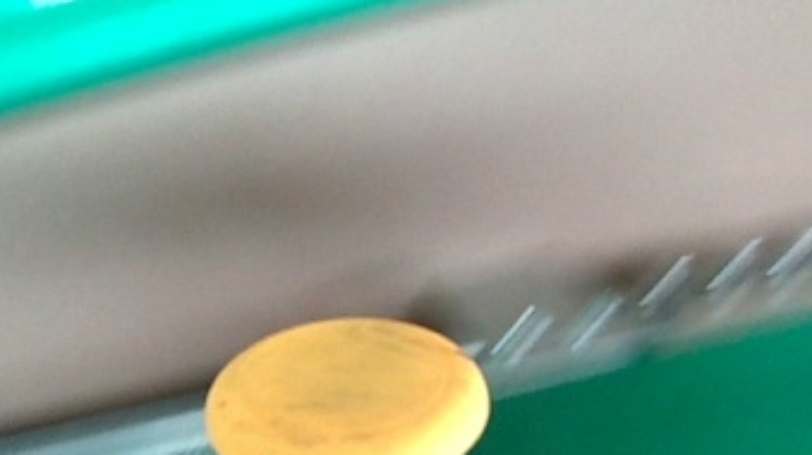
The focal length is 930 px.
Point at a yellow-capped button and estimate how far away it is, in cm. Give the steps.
Position in the image: (338, 413)
Opposite edges: (207, 413), (487, 413)
Apparent span = 487 - 207 = 280 px
Actual span ≈ 4.0 cm
Depth = focal length * actual span / apparent span = 930 * 4.0 / 280 = 13.3 cm
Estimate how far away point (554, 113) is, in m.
0.235
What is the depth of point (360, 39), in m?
0.223
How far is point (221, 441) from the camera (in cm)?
13.1
